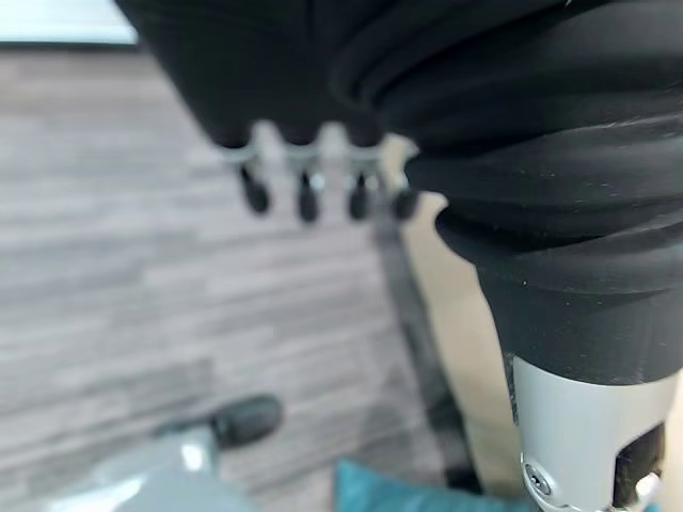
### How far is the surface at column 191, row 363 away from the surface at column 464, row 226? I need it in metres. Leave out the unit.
0.569

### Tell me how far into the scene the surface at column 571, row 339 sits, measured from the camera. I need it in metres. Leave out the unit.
0.080

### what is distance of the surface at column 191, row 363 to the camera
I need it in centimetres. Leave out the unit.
54.9

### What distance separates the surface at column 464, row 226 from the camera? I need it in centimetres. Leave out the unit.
8.4

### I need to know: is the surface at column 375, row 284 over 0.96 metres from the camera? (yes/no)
no

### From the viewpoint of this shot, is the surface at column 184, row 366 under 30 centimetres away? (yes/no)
no

